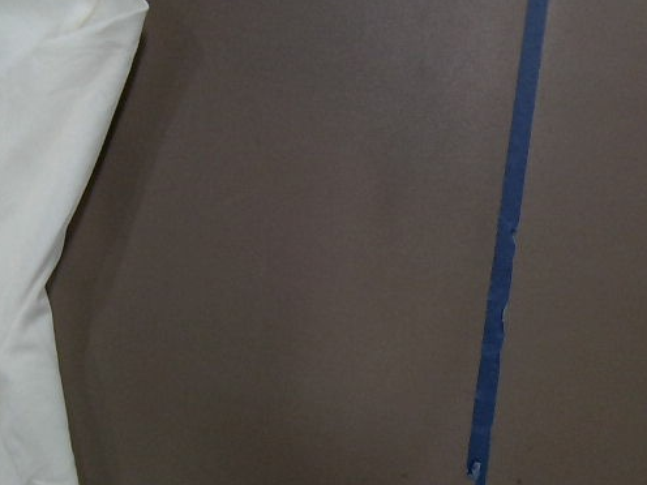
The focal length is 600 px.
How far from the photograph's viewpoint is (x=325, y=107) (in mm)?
305

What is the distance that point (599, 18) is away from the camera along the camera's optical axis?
308 mm

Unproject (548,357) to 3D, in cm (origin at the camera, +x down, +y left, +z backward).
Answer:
(5.6, -10.9, -29.5)

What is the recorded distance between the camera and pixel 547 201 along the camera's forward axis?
0.986ft

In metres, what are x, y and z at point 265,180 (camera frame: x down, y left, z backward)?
(-0.031, 0.029, -0.302)

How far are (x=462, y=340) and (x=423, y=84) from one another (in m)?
0.129

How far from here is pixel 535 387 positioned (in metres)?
0.294

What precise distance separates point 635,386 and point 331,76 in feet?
0.697

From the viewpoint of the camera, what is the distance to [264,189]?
302 mm

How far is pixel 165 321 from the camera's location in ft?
0.973

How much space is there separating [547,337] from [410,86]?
0.141 meters

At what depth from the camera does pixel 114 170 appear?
11.95 inches

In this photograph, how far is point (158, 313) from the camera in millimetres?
297

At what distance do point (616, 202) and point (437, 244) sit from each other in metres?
0.090

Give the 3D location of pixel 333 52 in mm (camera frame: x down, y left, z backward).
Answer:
(-96, -5, -307)

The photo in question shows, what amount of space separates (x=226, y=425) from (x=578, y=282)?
0.186 m

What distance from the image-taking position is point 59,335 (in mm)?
296

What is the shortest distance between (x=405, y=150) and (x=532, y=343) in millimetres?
113
